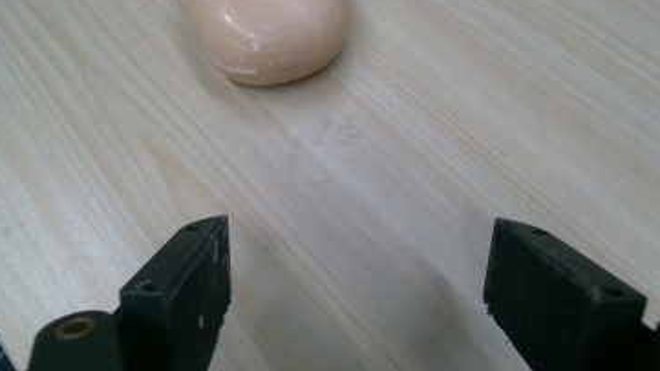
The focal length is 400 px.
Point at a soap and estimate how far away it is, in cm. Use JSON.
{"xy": [269, 35], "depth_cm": 12.4}
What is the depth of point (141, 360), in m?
0.065
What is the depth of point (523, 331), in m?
0.081
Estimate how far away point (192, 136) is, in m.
0.138
